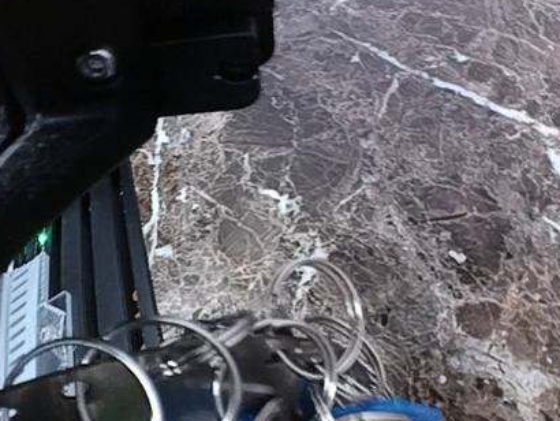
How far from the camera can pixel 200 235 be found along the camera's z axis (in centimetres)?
25.3

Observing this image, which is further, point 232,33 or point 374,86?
point 374,86

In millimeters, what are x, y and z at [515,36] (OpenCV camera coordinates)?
(143, -102, 244)

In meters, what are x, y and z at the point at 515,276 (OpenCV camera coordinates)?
(0.092, 0.025, 0.166)

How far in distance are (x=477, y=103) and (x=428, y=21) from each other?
92 mm

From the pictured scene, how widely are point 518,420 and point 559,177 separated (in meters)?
0.104

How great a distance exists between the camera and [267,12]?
91 millimetres

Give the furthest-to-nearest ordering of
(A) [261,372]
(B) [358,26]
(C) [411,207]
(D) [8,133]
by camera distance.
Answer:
(B) [358,26]
(C) [411,207]
(A) [261,372]
(D) [8,133]

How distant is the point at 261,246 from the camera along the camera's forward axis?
0.754ft

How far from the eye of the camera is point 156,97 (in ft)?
0.306

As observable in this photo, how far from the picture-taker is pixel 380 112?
0.254 meters

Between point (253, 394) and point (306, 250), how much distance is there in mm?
132

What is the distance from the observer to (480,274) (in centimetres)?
17.4

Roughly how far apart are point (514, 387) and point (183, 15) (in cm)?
15.2

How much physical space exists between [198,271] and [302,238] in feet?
0.188

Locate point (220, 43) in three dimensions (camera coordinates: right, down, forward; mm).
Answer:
(-11, -34, 89)

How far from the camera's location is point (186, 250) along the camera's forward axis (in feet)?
0.822

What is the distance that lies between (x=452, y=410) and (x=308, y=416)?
0.080 m

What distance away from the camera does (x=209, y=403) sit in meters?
0.081

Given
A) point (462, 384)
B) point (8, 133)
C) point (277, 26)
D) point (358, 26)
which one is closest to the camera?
point (8, 133)

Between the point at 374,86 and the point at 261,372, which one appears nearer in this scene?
the point at 261,372

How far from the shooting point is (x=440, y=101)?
0.239m

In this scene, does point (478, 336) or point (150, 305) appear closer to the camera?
point (478, 336)
